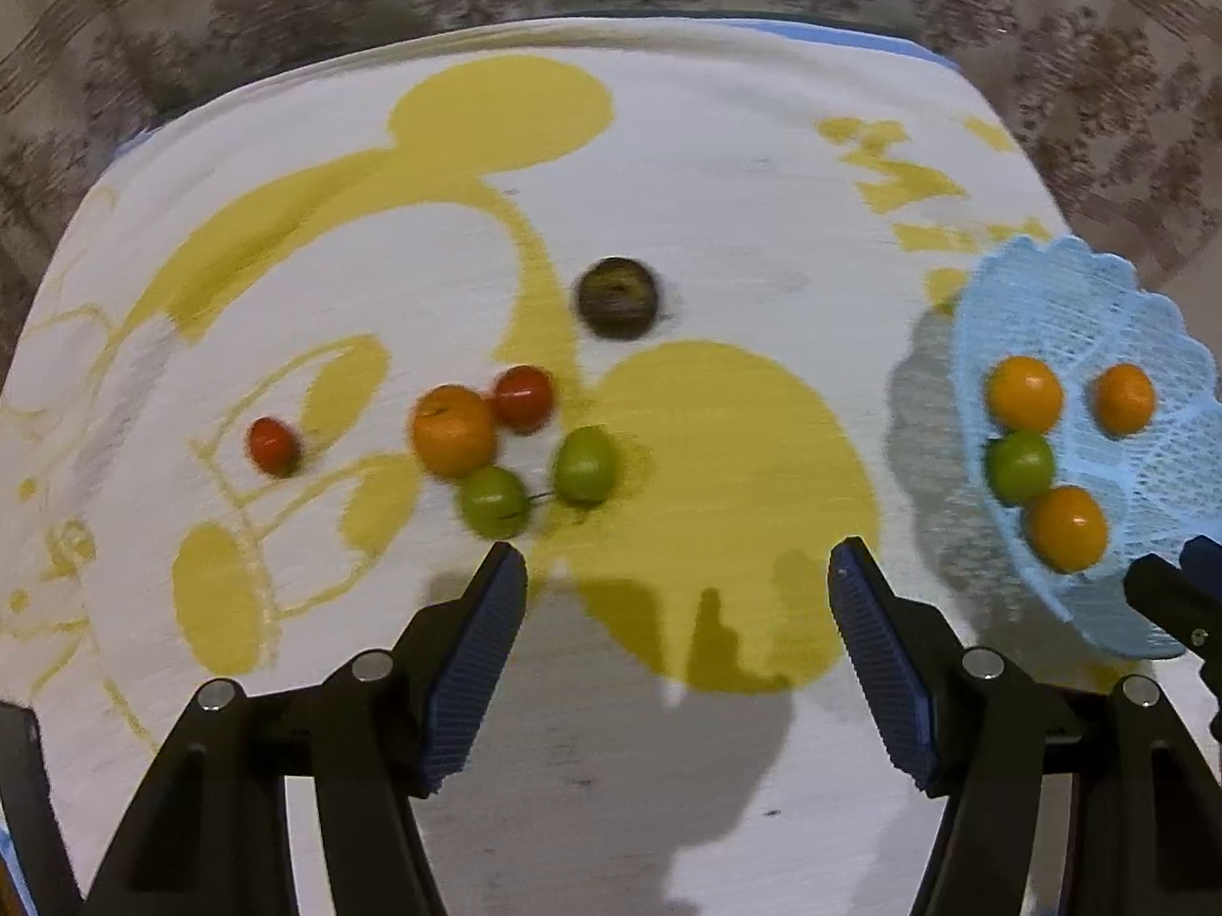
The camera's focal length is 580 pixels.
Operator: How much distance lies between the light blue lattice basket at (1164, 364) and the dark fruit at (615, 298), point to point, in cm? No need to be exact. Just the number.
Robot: 31
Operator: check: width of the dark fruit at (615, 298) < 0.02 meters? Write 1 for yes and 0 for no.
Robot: 0
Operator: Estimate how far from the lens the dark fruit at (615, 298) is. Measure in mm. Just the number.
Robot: 251
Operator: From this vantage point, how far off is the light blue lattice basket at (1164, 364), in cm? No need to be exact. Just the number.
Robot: 25
